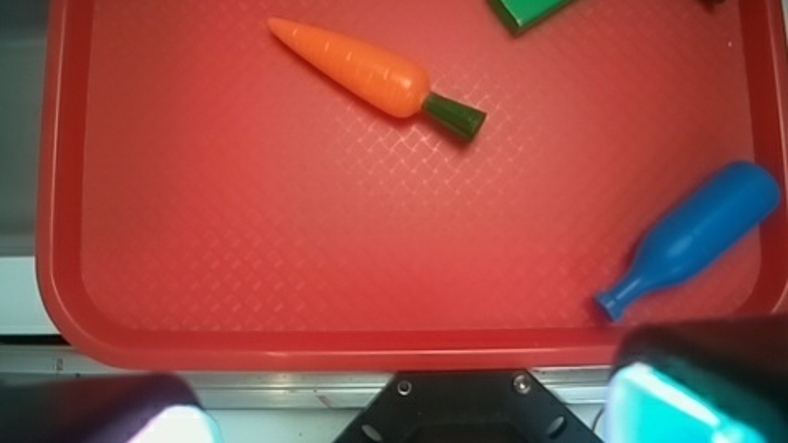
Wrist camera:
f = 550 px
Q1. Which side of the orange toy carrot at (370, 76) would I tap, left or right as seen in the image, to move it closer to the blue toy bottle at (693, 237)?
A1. Left.

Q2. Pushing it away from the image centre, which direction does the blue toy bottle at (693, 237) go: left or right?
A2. Right.

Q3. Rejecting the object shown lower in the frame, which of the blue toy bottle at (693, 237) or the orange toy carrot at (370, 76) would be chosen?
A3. The orange toy carrot.

